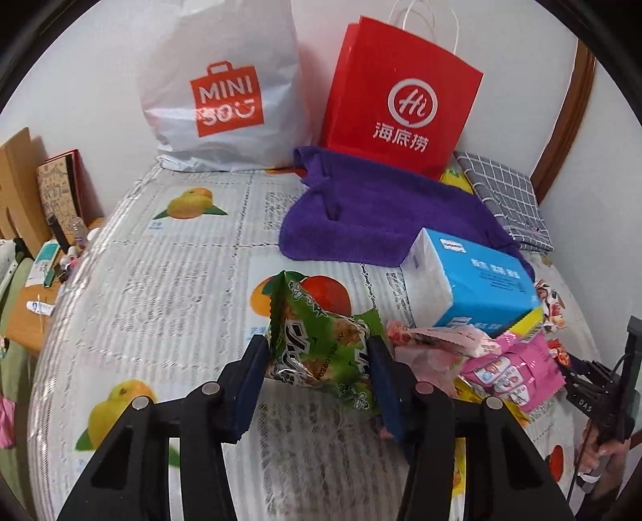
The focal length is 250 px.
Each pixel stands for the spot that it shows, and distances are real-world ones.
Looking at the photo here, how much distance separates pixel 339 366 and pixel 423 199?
37.6 cm

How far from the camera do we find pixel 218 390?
0.069m

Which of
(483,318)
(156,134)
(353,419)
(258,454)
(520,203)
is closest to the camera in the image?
(258,454)

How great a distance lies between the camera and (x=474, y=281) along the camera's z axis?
0.172 meters

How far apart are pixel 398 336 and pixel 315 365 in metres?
0.089

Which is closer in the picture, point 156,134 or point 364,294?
point 364,294

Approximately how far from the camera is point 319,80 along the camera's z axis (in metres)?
0.336

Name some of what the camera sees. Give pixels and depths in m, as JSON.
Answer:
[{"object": "purple towel", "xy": [373, 216], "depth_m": 0.303}, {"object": "fruit-print worktop", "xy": [161, 281], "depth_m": 0.181}, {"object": "red paper bag", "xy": [397, 100], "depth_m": 0.285}, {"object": "green snack packet", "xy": [321, 349], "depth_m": 0.103}]

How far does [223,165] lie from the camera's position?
0.316 m

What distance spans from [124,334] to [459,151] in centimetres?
63.2

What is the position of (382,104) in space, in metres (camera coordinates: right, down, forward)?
(0.100, -0.260, 0.293)

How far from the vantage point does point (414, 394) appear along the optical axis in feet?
0.229

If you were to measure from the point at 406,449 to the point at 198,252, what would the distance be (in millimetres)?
234

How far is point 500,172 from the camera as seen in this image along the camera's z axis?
0.442 metres

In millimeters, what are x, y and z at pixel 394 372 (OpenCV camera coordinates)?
(29, 35, 84)

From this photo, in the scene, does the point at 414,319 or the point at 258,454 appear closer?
the point at 258,454

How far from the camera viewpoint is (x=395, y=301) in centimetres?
22.0

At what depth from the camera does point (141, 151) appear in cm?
37.2
